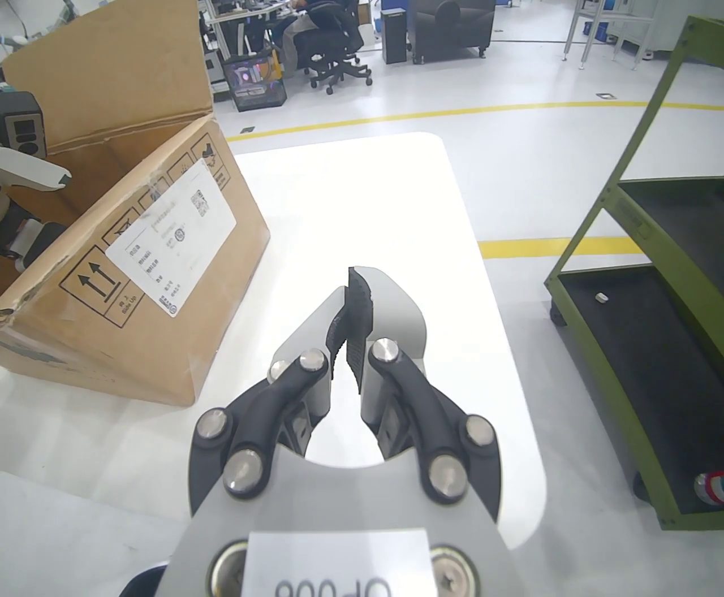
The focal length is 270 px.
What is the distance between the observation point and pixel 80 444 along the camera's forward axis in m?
0.24

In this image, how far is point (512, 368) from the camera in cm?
22.4

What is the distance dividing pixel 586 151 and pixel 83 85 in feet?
6.83

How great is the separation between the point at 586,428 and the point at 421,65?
11.004ft

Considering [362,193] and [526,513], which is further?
[362,193]

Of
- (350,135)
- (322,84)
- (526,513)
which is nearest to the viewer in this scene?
(526,513)

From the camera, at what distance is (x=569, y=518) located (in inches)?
22.43

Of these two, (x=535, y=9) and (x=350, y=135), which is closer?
(x=350, y=135)

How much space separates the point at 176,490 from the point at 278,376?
0.23m

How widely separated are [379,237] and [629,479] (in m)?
0.88

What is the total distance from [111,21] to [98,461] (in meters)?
0.42

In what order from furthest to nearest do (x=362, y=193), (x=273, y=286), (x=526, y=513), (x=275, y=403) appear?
(x=362, y=193) → (x=273, y=286) → (x=526, y=513) → (x=275, y=403)

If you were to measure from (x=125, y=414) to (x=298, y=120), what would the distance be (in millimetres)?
2481

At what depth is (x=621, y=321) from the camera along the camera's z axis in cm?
71.3

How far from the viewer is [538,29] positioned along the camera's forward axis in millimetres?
3083

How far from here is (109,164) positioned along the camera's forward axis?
30.2cm

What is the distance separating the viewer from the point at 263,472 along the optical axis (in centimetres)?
5.4

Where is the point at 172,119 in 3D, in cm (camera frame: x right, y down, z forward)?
(-18.3, -17.3, 26.5)

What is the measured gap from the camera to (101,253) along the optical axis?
0.537 feet

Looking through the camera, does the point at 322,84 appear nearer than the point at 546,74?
No

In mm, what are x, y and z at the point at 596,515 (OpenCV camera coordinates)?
(577, 534, 562)

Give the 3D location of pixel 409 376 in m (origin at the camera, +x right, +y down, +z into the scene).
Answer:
(0.016, 0.024, 0.074)

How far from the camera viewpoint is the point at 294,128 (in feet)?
6.96
